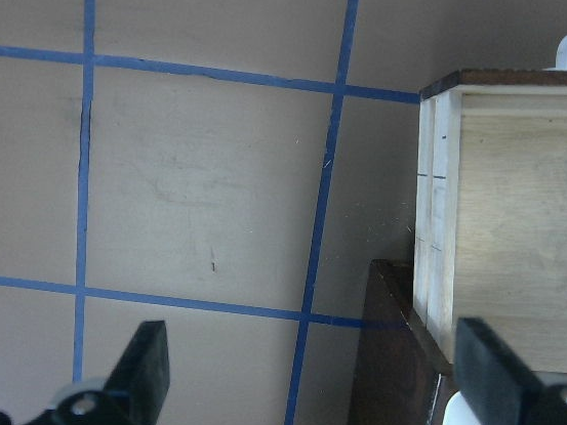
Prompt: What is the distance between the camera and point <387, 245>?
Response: 49.0 cm.

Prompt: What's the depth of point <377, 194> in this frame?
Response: 47.8 cm.

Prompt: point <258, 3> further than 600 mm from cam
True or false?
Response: False.

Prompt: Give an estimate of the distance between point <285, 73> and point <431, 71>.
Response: 13.7 cm.

